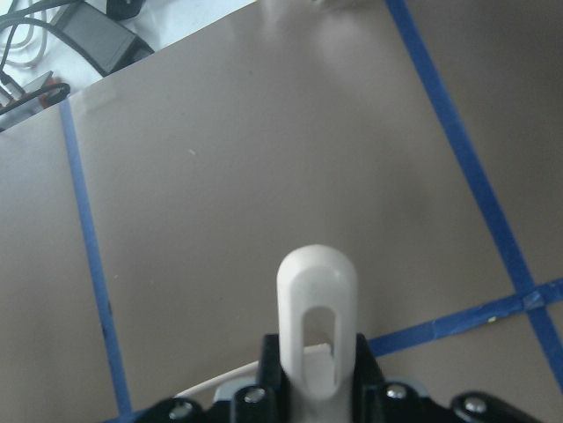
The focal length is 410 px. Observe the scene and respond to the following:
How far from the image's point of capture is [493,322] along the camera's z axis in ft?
0.69

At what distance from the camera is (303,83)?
0.26m

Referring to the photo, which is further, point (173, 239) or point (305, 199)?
point (173, 239)

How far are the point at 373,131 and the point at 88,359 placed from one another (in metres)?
0.24

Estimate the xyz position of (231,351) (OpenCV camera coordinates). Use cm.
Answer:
(-3.1, 8.3, 24.5)

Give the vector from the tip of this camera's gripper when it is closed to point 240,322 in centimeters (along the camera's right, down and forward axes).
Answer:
(-3.8, 0.9, 8.6)

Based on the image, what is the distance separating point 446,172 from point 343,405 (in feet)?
0.48

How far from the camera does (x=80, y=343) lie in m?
0.28

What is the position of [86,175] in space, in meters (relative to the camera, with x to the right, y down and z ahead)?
(-0.143, -0.027, 0.298)

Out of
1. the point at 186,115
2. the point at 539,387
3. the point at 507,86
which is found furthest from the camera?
the point at 186,115

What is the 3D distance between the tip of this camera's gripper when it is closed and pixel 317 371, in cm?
1.8

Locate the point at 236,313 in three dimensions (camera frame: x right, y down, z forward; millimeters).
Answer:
(-28, 61, 249)

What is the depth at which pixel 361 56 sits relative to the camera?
254 millimetres

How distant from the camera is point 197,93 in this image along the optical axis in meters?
0.28

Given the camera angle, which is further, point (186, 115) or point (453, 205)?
point (186, 115)

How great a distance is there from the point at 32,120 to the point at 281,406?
12.14 inches

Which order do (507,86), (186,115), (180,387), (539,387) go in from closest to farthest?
(539,387) < (507,86) < (180,387) < (186,115)

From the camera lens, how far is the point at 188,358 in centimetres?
25.2

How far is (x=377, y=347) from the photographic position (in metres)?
0.22

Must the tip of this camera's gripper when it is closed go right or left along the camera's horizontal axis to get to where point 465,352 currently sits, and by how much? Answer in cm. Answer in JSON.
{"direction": "right", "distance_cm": 8.2}

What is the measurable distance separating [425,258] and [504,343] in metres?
0.06

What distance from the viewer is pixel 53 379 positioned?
27.7cm

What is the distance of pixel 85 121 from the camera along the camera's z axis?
30.7cm

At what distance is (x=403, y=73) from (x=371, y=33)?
0.03 meters

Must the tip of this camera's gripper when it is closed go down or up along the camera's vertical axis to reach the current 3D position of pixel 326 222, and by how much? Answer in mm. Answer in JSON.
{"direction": "up", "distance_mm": 52}

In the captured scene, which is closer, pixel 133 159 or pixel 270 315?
pixel 270 315

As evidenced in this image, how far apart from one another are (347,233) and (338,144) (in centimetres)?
5.5
